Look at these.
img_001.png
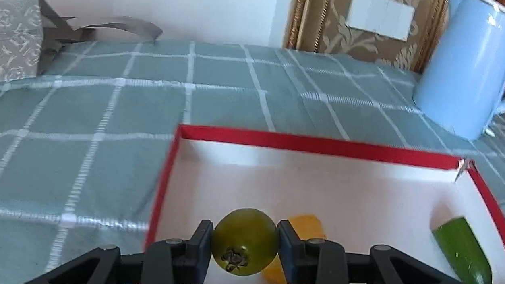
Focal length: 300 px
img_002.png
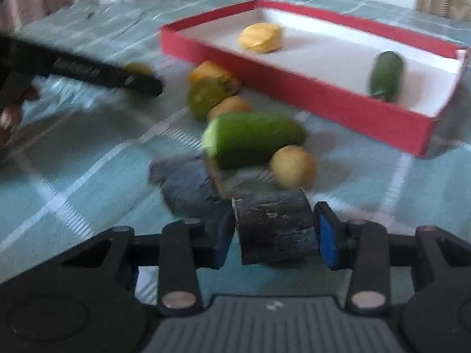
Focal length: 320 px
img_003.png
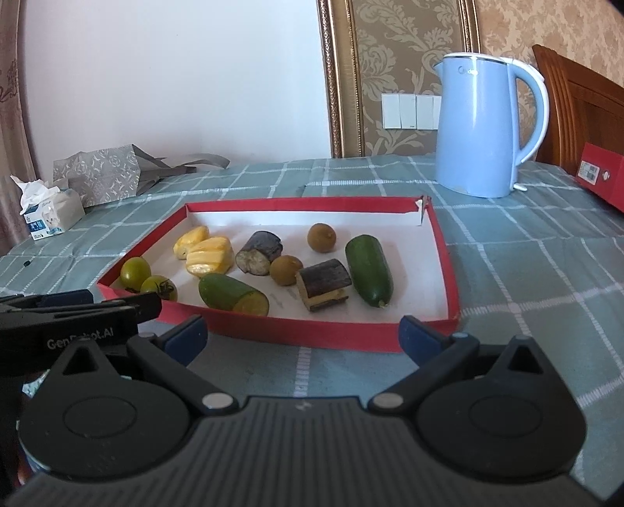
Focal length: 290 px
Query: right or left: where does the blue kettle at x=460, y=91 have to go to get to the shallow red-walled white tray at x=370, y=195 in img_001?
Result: left
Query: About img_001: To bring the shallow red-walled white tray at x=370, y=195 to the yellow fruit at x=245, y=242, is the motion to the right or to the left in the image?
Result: left
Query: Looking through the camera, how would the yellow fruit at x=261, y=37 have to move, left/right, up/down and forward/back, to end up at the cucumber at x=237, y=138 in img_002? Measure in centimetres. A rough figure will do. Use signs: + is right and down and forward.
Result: [-1, 11, -16]
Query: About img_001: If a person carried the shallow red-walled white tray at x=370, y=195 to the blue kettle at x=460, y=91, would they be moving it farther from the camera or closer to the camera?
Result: farther
